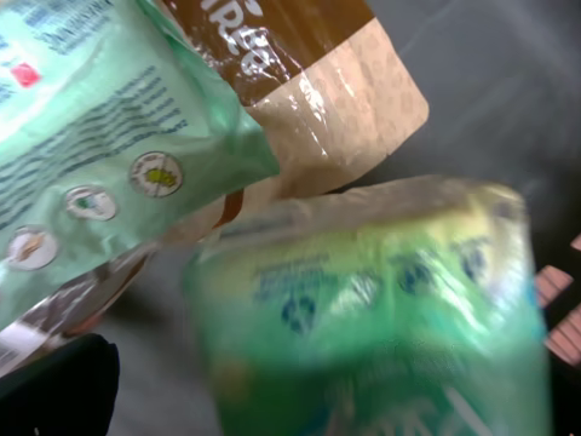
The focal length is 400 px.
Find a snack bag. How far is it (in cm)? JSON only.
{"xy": [367, 321], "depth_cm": 5.3}
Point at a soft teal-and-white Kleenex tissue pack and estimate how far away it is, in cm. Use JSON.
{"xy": [85, 133], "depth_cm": 10.1}
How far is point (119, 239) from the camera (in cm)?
10.8
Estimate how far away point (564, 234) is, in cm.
15.4
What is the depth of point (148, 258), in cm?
16.2
